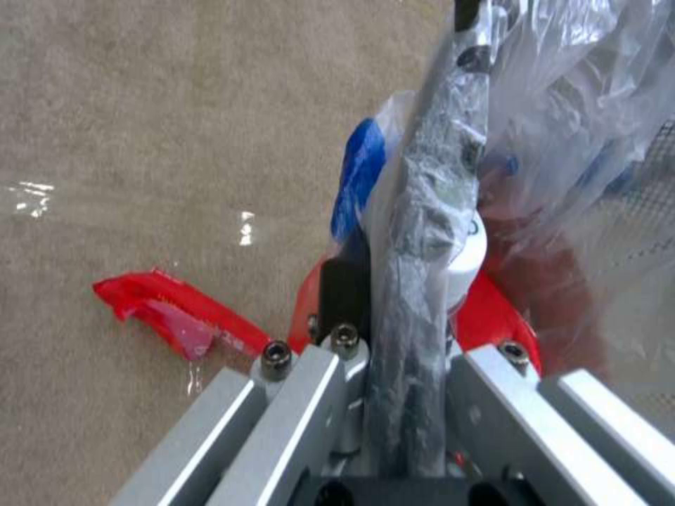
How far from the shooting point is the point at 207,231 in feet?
1.521

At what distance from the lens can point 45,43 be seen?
450 mm

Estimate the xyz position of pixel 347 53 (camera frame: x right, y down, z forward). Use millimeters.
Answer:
(23, -312, 725)

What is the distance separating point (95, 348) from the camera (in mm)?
368

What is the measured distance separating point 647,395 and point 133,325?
45.3cm

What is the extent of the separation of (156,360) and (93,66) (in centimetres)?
32.4

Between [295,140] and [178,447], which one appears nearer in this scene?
[178,447]

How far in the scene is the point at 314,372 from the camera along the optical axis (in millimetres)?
83

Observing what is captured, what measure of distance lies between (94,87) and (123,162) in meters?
0.094

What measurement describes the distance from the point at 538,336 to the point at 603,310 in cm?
4.0

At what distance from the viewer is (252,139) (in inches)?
21.51

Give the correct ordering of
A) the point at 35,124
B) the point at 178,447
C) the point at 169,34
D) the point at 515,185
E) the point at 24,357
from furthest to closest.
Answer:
1. the point at 169,34
2. the point at 35,124
3. the point at 24,357
4. the point at 515,185
5. the point at 178,447

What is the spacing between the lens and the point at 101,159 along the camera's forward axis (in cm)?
43.7

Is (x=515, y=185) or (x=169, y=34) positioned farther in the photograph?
(x=169, y=34)

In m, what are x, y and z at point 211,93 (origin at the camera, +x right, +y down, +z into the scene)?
(-0.197, -0.186, 0.541)

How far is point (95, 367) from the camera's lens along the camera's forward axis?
363 mm

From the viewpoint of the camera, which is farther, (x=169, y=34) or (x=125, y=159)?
(x=169, y=34)

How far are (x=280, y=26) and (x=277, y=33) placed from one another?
0.69 inches

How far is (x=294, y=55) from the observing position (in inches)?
25.66

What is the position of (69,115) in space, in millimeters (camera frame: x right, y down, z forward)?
(-342, -130, 437)

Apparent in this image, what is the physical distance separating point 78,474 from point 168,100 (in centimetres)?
37.3

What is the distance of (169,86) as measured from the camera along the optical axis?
1.685 ft

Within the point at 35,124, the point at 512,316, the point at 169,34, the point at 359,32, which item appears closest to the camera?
the point at 512,316
